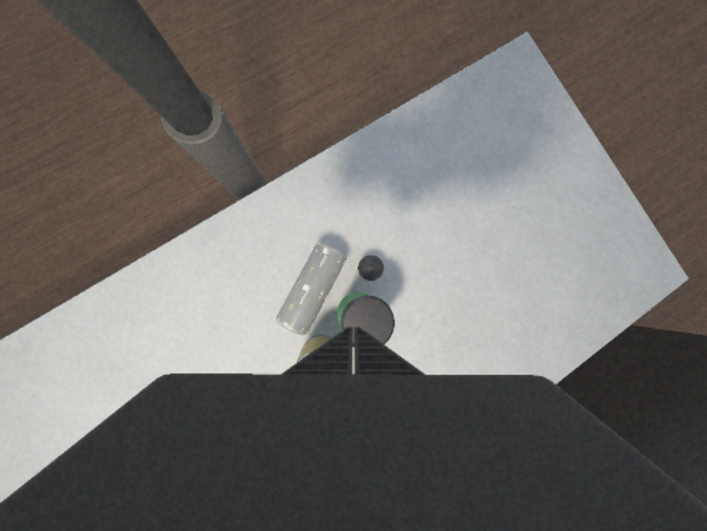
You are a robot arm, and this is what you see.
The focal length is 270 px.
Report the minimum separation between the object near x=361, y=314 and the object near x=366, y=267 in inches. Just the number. 0.8
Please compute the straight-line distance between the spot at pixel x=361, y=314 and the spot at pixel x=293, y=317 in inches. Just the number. 4.4
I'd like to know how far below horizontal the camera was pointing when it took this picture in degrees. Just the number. 83
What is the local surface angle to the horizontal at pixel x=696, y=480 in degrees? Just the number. 90
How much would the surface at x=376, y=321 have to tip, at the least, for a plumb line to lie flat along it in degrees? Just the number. 90
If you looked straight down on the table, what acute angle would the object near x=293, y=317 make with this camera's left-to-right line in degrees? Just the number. 62
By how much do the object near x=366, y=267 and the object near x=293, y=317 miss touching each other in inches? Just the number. 0.8
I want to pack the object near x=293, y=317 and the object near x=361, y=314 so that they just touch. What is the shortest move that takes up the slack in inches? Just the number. 0.9
